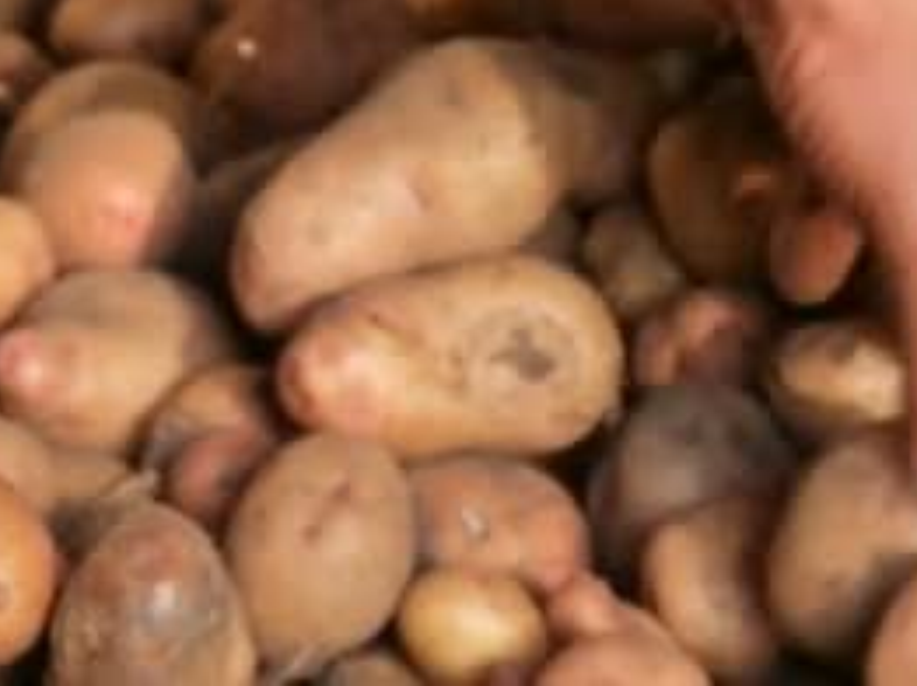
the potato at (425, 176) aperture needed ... 5 centimetres
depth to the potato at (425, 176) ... 149 centimetres
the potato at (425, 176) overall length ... 11 centimetres
